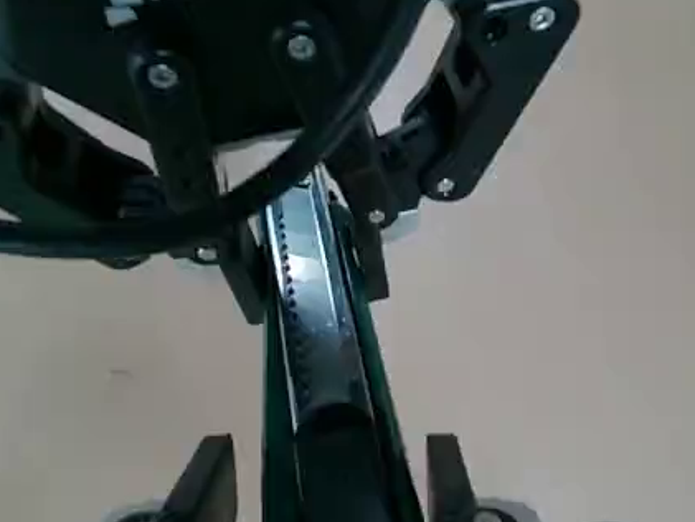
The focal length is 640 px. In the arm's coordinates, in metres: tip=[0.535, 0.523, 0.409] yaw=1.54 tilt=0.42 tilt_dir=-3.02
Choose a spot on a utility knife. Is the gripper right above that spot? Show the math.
Utility knife: pixel (327, 389)
Going straight down, the gripper lands at: (331, 458)
Error right in the picture ~ 0.003 m
Error up in the picture ~ 0.015 m
Picture right, in the arm's axes = (cos(yaw), sin(yaw)) = (cos(1.54), sin(1.54)) = (0.031, 1.000)
Picture up, in the arm's axes = (-sin(yaw), cos(yaw)) = (-1.000, 0.031)
Move = error right * picture right + error up * picture up = 0.003 * (0.031, 1.000) + 0.015 * (-1.000, 0.031) = (-0.015, 0.003) m
Target = tip + move = (0.535, 0.523) + (-0.015, 0.003) = (0.520, 0.526) m
Length of the move = sqrt((-0.015)**2 + 0.003**2) = 0.015 m
Lined up (within 0.02 m)? 0.015 < 0.02, so yes
